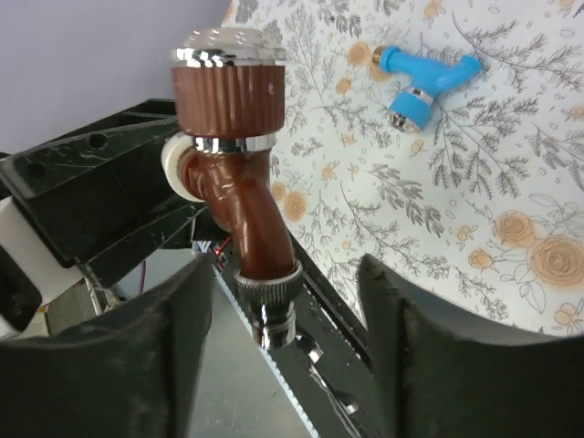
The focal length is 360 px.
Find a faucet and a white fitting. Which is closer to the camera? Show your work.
Faucet: pixel (434, 78), depth: about 33.2 cm
White fitting: pixel (179, 143), depth: about 18.3 cm
Compare the depths: 18.3 < 33.2
Closer: white fitting
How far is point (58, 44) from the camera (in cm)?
56.0
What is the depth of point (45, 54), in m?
0.559
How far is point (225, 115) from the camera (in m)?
0.104
